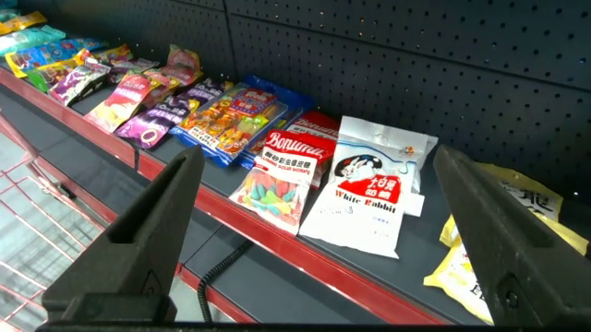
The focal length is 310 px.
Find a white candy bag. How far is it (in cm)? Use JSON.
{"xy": [354, 219], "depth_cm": 43.1}
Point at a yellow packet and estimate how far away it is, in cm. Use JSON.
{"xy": [452, 277], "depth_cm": 37.8}
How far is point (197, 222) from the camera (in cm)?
94.8
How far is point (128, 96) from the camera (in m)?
0.675
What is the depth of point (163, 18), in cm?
76.2
